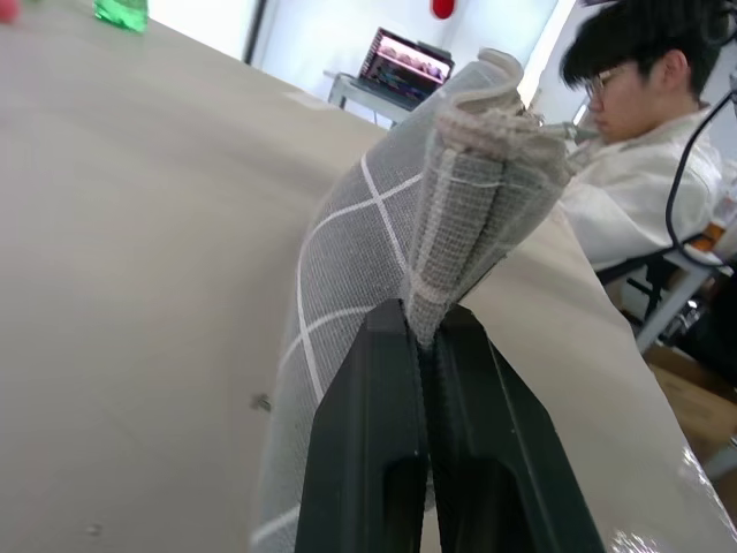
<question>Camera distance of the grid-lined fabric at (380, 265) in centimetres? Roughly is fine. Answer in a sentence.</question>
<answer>In camera coordinates, the grid-lined fabric at (380, 265) has a depth of 12 centimeters.</answer>
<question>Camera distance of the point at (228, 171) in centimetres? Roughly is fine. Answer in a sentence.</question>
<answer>In camera coordinates, the point at (228, 171) has a depth of 32 centimeters.</answer>
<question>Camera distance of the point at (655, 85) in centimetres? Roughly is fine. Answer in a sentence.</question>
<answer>In camera coordinates, the point at (655, 85) has a depth of 84 centimeters.</answer>
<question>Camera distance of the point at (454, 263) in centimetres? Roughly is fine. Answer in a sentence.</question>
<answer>In camera coordinates, the point at (454, 263) has a depth of 7 centimeters.</answer>
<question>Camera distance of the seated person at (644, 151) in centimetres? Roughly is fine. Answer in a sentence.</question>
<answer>In camera coordinates, the seated person at (644, 151) has a depth of 85 centimeters.</answer>
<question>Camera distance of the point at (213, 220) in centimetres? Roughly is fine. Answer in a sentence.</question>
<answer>In camera coordinates, the point at (213, 220) has a depth of 25 centimeters.</answer>
